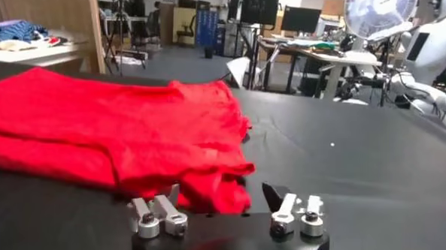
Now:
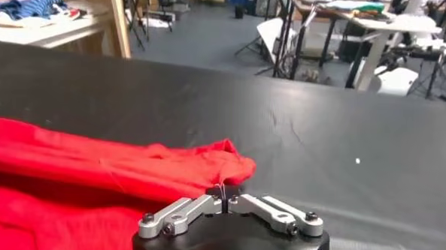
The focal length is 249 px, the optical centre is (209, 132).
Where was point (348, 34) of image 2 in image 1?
[307, 72]
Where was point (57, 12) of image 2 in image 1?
[38, 38]
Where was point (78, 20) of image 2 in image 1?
[58, 46]
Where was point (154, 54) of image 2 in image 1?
hidden
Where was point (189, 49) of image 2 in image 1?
hidden
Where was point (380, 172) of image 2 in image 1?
[352, 152]
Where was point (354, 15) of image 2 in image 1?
[312, 50]
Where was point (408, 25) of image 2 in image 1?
[355, 58]
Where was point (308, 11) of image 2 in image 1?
[272, 49]
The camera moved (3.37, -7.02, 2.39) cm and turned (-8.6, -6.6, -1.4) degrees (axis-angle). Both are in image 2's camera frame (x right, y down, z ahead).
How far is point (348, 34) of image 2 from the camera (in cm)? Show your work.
Match in image 1: (307, 72)
Lens distortion: small
Without the rotation = (307, 72) rotated by (8.6, 6.6, 1.4) degrees = (350, 29)
Shift in y = 29 - 34 = -5 px, too small to triangulate
Estimated depth ~ 328.6 cm
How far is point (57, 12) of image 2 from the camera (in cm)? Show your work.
Match in image 1: (38, 38)
Lens distortion: small
Without the rotation = (38, 38) rotated by (8.6, 6.6, 1.4) degrees = (70, -3)
Shift in y = -3 - 12 = -15 px
Pixels from centre = -3 - 132 = -135 px
Depth = (focal length * move down - pixels from centre * move ahead) / shift = (249 * (-7.02) - (-135) * 2.39) / (-15) = (-1747.98 - (-322.65)) / (-15) = -1425.33 / (-15) = 95.0 cm
